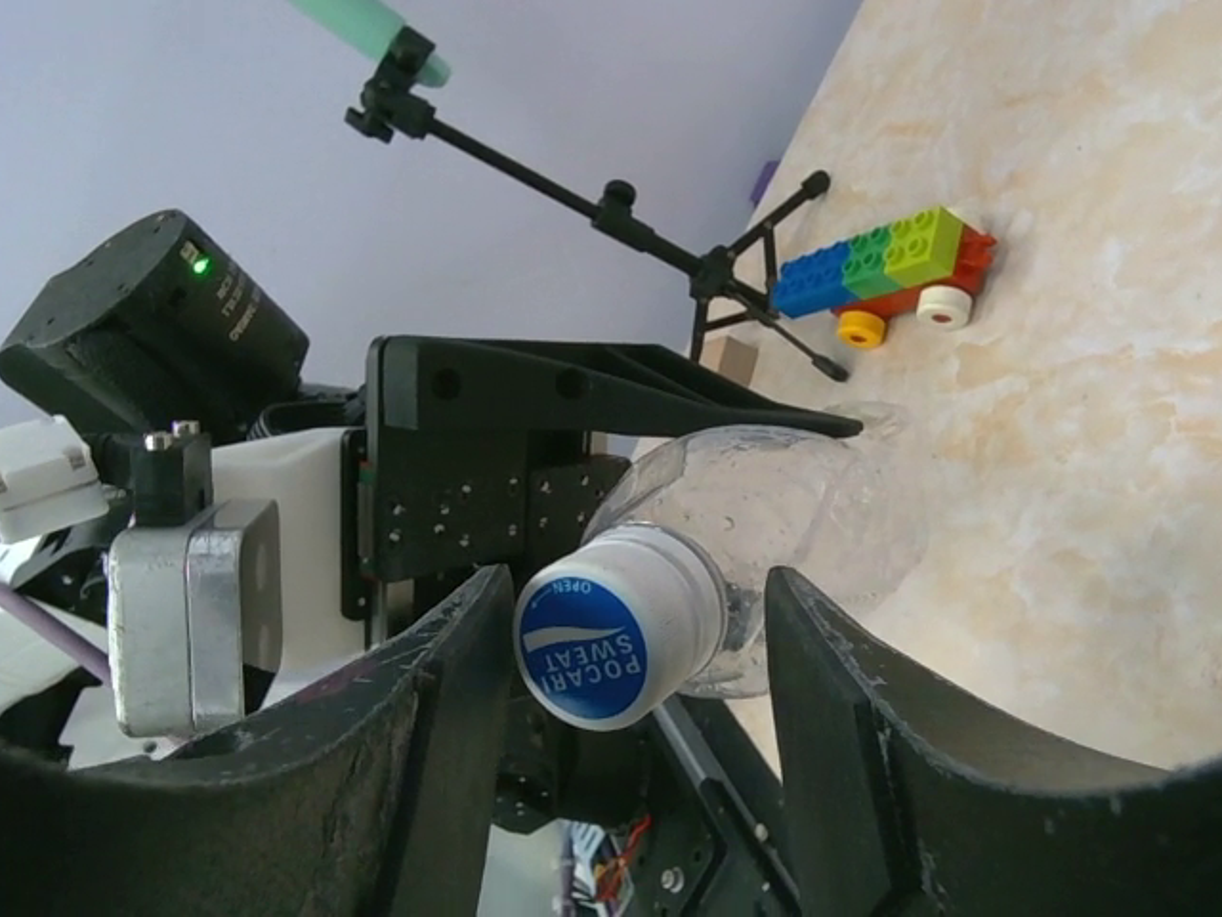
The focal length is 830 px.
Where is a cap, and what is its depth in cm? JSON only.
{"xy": [619, 610], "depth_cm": 13.2}
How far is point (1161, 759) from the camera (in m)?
0.289
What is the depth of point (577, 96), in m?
0.683
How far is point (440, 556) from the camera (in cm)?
21.4
